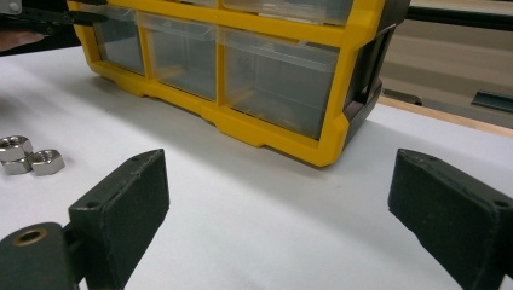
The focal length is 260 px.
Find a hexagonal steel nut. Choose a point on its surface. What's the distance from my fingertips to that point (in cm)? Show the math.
Where the fingertips would meet: at (276, 164), depth ~ 11.2 cm
Hexagonal steel nut: at (16, 149), depth ~ 20.5 cm
Forward = object depth - fingertip depth = 20.5 - 11.2 = 9.3 cm
Right of the fingertips ~ -19.7 cm
Down from the fingertips ~ -0.5 cm
Distance = sqrt(forward**2 + right**2 + down**2) = sqrt(9.3**2 + (-19.7)**2 + (-0.5)**2) = 21.8 cm
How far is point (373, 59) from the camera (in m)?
0.239
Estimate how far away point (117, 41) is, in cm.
35.0
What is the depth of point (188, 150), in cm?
25.6
